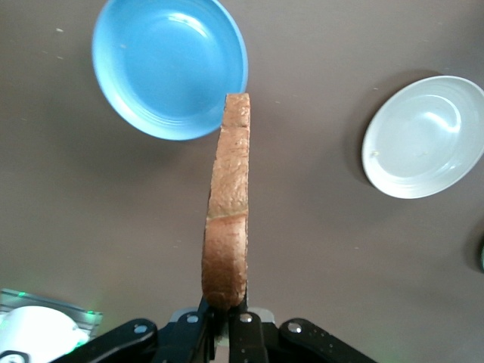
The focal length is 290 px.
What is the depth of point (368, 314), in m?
0.673
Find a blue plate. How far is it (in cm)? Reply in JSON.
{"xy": [170, 57], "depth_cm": 39.5}
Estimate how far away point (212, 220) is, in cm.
12.7
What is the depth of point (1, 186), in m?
0.476
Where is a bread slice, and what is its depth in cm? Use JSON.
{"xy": [224, 256], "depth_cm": 12.0}
